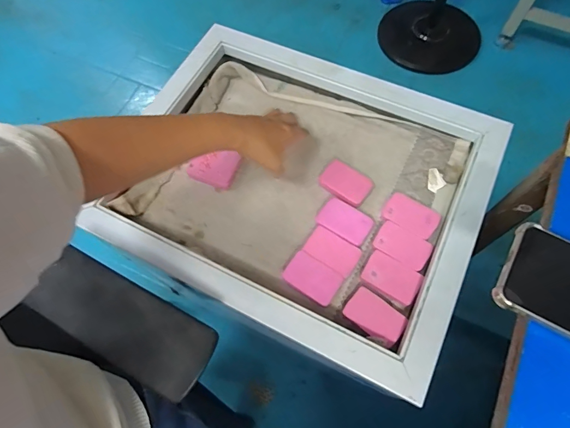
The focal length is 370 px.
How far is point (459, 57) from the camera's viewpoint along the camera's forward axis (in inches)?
52.59

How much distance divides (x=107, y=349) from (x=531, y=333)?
1.180 ft

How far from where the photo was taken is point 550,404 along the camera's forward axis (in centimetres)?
26.1

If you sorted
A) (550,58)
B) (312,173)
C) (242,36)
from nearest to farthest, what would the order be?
(312,173) → (242,36) → (550,58)

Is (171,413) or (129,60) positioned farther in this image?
(129,60)

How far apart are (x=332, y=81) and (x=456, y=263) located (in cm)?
33.9

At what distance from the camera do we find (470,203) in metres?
0.479

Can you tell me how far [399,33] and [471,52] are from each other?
0.264m

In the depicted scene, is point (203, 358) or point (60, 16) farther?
point (60, 16)

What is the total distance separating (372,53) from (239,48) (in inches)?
37.82

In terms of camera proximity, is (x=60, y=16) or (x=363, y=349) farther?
(x=60, y=16)

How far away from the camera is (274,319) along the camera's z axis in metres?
0.439

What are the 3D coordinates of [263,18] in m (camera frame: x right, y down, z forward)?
(-0.088, -0.792, 1.492)

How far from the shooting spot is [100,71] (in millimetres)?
1547

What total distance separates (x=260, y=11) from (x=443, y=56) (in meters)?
0.753

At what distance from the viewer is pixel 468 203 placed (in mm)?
480

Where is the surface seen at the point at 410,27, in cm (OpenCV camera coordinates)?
(46.0, -68.2, 134.4)

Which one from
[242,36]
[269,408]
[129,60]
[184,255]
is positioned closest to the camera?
[184,255]

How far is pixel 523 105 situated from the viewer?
142.7 cm

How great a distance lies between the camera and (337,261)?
48.4 centimetres

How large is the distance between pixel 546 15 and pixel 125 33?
1605 mm

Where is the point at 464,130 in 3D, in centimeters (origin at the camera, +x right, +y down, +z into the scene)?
(26.5, -12.3, 54.1)

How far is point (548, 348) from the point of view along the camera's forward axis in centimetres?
27.3
